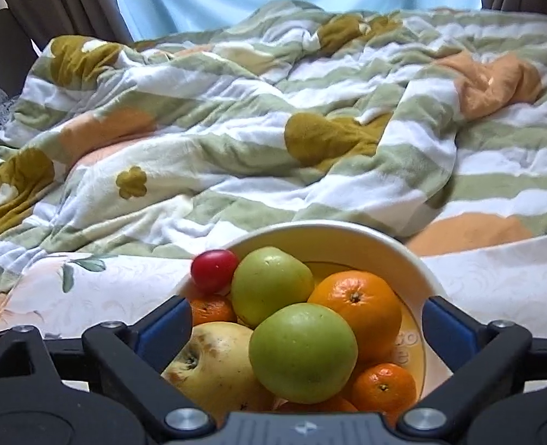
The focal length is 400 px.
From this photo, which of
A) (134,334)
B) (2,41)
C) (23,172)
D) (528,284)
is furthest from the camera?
(2,41)

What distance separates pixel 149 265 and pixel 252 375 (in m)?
0.195

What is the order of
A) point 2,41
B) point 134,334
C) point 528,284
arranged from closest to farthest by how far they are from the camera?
1. point 134,334
2. point 528,284
3. point 2,41

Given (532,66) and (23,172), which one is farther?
(23,172)

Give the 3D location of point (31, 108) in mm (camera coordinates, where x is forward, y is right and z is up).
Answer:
(927, -663, 299)

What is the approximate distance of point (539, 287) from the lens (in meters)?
0.236

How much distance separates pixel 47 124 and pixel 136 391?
107.5 cm

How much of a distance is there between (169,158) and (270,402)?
573 millimetres

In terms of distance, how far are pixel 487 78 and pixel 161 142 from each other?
623 millimetres

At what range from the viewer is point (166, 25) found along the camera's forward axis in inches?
54.62

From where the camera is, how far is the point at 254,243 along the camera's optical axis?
29.3cm

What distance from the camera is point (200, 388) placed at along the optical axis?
0.638 feet

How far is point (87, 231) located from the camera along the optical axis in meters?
0.681

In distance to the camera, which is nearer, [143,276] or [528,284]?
[528,284]

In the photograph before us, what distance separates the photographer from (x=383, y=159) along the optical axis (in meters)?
0.514

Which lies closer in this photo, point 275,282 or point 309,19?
point 275,282

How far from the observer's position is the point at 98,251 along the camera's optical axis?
661mm

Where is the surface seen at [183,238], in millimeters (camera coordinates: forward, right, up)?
(612, -138, -24)

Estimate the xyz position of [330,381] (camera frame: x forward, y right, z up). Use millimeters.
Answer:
(176, 25, -73)

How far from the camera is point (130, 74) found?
2.680ft

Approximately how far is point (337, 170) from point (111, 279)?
0.344 meters

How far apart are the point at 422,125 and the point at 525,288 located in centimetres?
38.7

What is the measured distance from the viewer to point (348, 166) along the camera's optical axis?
551 millimetres
